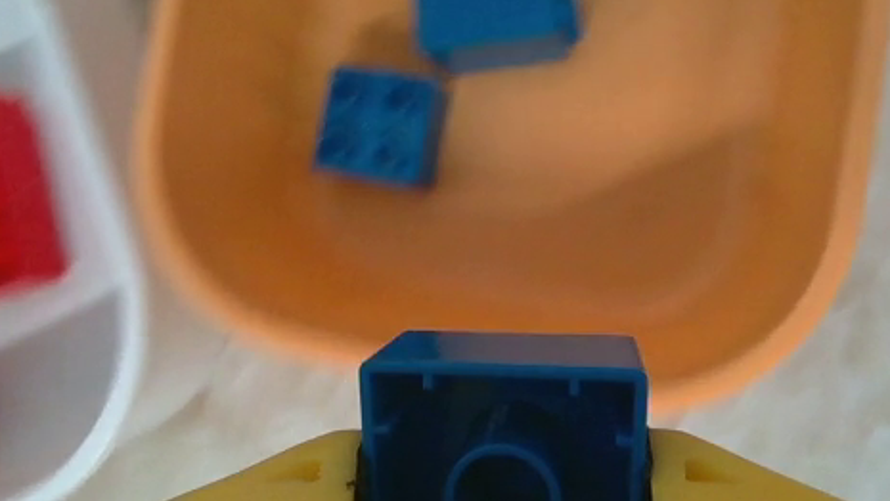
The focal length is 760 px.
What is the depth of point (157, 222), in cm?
17.6
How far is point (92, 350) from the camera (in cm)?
24.5
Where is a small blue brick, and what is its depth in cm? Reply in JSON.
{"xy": [381, 121], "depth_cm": 21.5}
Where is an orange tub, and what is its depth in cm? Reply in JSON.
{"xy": [659, 188], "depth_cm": 21.9}
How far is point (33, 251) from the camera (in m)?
0.235
